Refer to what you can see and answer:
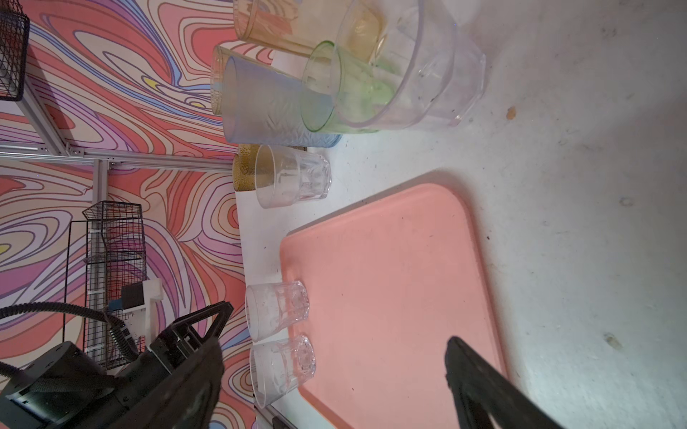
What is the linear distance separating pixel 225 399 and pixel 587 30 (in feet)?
3.154

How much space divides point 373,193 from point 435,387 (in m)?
0.186

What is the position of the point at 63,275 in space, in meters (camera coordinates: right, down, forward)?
(-0.687, 0.149, 0.621)

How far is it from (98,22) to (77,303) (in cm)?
61.3

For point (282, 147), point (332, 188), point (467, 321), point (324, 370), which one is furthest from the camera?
point (324, 370)

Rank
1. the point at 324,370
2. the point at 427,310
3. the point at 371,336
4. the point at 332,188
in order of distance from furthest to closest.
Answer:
the point at 324,370 > the point at 332,188 > the point at 371,336 > the point at 427,310

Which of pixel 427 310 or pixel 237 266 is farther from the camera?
pixel 237 266

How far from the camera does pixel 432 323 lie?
21.6 cm

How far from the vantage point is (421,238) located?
223mm

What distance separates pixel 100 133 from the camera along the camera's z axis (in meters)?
0.674

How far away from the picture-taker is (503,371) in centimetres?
16.9

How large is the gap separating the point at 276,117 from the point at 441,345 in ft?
0.863

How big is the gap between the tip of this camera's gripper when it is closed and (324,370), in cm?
33.7

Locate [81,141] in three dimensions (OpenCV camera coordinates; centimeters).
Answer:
(-70.4, -19.5, 68.2)

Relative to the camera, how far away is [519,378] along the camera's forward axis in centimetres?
16.5

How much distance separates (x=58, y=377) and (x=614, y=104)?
51.6 cm

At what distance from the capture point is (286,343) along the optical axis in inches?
15.98

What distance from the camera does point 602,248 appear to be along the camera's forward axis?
13.1 cm

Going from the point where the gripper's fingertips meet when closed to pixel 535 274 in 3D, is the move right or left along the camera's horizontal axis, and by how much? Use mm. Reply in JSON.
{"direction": "right", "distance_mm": 135}

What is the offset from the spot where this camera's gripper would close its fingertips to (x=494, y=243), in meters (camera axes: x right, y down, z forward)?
(0.122, -0.030, 0.081)

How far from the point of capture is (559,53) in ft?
0.469

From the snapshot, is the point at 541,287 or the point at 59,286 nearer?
the point at 541,287

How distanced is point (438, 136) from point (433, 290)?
12.8 cm

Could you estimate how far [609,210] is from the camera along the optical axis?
128mm

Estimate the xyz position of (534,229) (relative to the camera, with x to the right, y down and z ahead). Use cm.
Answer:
(13.3, 1.0, 15.5)

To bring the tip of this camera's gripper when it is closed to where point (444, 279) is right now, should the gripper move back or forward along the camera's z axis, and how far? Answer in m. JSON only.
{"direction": "forward", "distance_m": 0.111}
